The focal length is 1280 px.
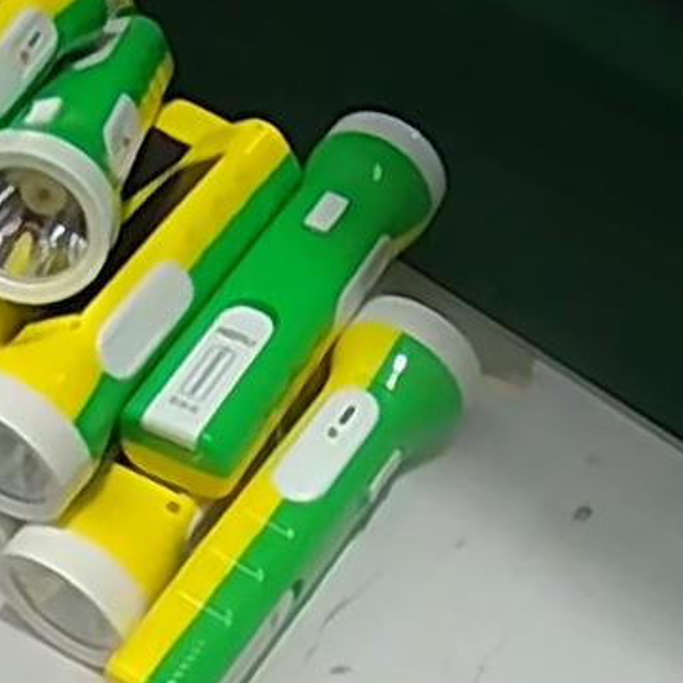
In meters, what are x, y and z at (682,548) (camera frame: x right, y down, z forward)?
(0.121, 0.074, 0.450)

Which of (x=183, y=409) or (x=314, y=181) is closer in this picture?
(x=183, y=409)

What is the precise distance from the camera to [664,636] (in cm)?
42.8

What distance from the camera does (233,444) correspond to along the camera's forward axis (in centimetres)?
41.5

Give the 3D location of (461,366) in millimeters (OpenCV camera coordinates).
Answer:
(44, 9, 470)

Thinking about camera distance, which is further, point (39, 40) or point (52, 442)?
point (39, 40)

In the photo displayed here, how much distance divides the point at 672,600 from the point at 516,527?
0.198 ft

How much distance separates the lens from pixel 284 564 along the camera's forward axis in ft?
1.340

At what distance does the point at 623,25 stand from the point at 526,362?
335mm

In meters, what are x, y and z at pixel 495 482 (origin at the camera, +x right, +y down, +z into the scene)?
(0.057, 0.052, 0.471)

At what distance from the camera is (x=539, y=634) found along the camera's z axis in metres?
0.431

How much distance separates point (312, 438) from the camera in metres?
0.430

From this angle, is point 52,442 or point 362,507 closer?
point 52,442

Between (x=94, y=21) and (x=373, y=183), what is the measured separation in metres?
0.118

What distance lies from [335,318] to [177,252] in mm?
62

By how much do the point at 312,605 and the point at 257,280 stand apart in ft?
0.372

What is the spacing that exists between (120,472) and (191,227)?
0.281ft

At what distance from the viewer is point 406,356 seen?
1.504 feet

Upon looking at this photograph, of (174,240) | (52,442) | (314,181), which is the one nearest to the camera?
(52,442)

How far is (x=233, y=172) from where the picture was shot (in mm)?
457

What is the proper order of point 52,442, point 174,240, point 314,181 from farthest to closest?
point 314,181 > point 174,240 > point 52,442

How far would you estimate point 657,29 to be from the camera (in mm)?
746

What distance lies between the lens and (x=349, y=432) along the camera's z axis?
433 millimetres
